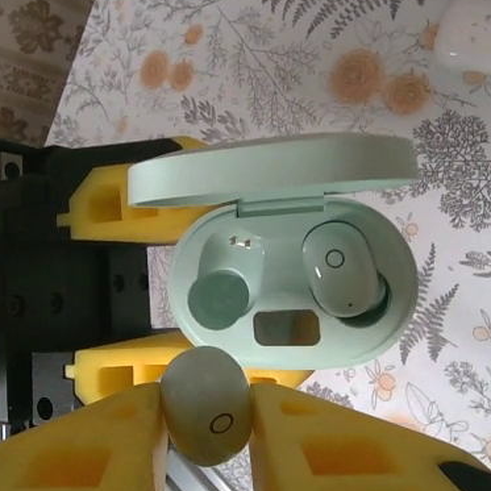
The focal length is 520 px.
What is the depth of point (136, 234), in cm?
14.0
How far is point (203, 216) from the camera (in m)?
0.128
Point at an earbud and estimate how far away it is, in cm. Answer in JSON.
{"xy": [345, 281], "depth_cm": 11.3}
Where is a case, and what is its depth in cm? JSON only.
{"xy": [274, 188], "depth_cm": 9.0}
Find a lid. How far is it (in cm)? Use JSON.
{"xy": [300, 166], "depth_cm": 8.8}
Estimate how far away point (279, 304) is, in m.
0.121
